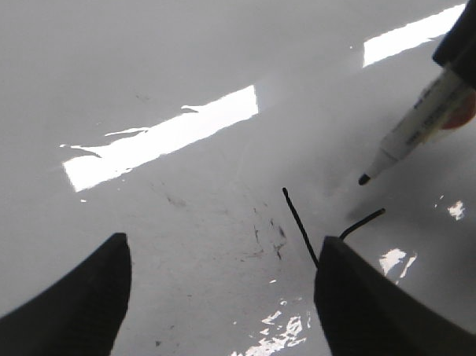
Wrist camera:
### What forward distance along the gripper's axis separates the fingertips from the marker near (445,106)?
around 87 mm

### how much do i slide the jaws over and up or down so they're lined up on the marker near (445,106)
right by 109 mm, up by 26 mm

